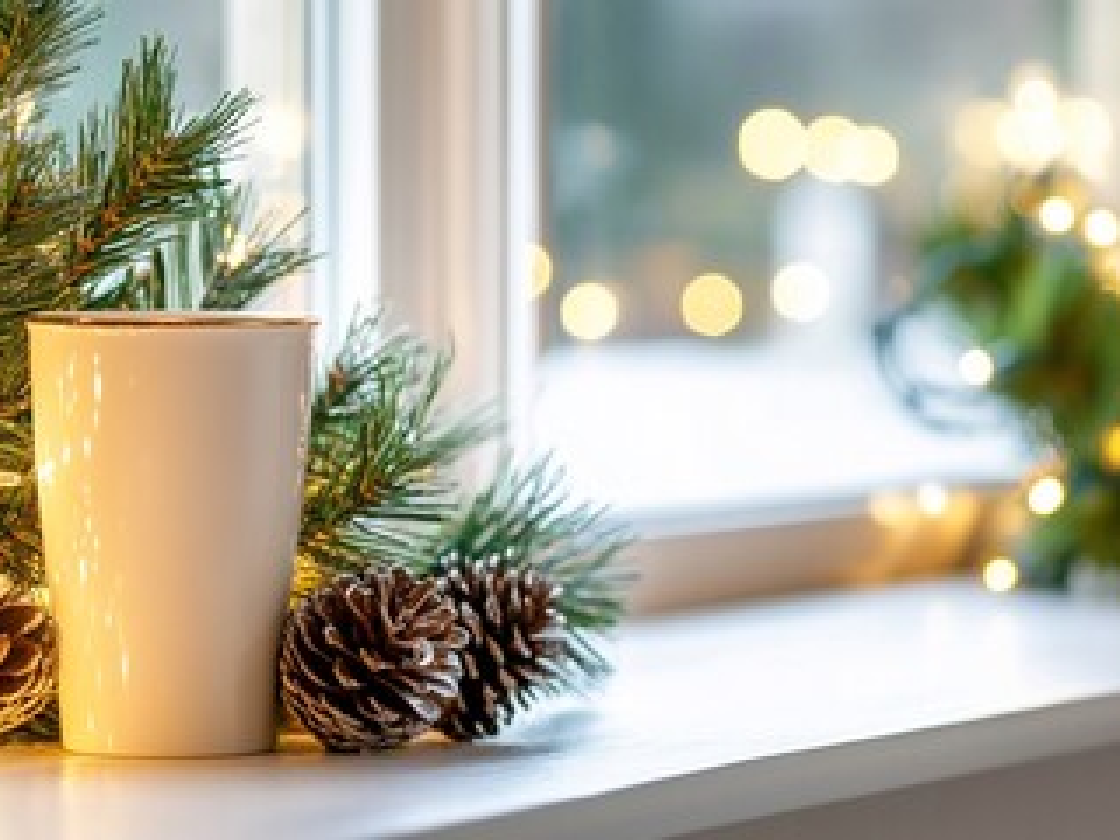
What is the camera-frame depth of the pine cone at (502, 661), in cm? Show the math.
Edge pixels: (498, 559), (498, 734)
True span parallel to the image plane ≈ 6.9 cm
Apparent span = 734 − 559 = 175 px
Focal length ≈ 2840 px
Depth = focal length × true span / apparent span = 2840 × 6.9 / 175 = 112.0 cm
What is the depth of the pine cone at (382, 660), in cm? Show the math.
Edge pixels: (277, 667), (461, 667)
True span parallel to the image plane ≈ 6.9 cm
Apparent span = 461 − 277 = 184 px
Depth = focal length × true span / apparent span = 2840 × 6.9 / 184 = 106.5 cm
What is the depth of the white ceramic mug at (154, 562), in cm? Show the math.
Edge pixels: (170, 313), (170, 758)
True span parallel to the image plane ≈ 16.3 cm
Apparent span = 758 − 313 = 445 px
Depth = focal length × true span / apparent span = 2840 × 16.3 / 445 = 104.0 cm
